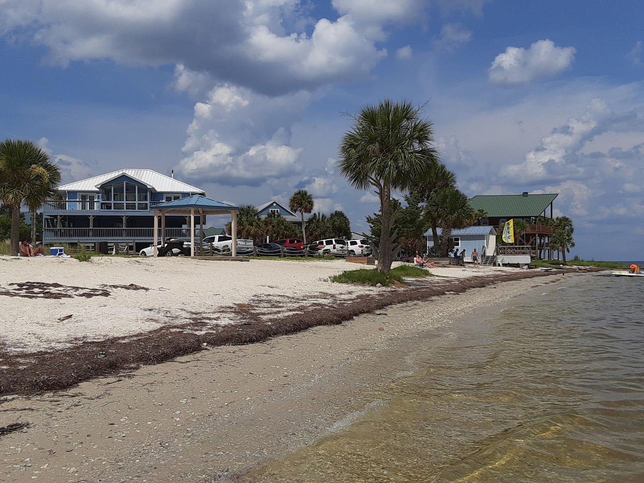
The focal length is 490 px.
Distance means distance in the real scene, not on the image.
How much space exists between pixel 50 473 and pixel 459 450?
3.28 metres

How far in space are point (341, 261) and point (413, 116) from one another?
16585 millimetres

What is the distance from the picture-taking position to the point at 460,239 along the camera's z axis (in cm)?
5059

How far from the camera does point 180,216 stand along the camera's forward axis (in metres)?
43.4

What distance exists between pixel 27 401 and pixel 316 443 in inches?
115

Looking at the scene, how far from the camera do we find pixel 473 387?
631 centimetres

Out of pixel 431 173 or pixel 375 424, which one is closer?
pixel 375 424

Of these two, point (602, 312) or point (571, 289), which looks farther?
point (571, 289)

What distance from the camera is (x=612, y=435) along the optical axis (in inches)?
197

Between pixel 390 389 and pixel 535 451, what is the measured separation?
192 centimetres

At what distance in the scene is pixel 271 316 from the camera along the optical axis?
414 inches

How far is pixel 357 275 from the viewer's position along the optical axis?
18.5 m

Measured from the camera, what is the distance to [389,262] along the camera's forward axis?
1941 cm

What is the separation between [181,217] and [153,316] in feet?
116

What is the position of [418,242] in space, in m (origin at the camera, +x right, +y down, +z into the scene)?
(9.67, 0.10, 49.09)

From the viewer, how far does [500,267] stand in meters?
41.1

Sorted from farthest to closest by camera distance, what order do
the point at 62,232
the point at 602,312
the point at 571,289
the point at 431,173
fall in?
the point at 62,232 > the point at 571,289 > the point at 431,173 > the point at 602,312

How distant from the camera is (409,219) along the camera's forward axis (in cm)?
4438

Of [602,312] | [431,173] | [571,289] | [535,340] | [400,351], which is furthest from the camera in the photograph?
[571,289]

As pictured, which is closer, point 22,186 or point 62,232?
point 22,186

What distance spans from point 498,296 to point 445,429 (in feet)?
52.1

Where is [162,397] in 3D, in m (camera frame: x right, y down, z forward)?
(-1.72, 1.69, 5.29)

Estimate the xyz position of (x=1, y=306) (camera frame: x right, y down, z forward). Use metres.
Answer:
(-5.62, 1.14, 8.59)
